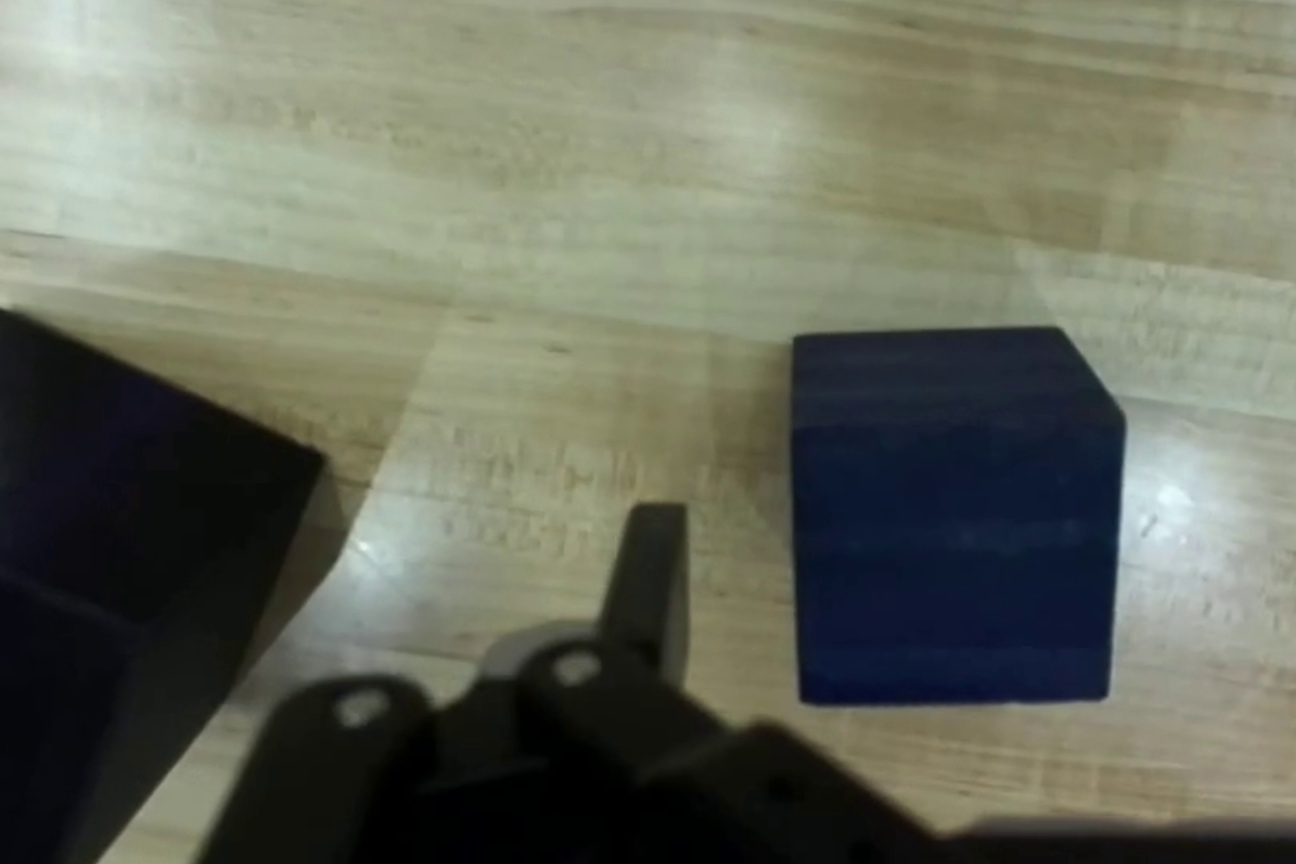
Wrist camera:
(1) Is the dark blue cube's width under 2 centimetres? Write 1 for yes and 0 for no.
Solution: 0
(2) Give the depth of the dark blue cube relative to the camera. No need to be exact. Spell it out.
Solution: eighteen centimetres
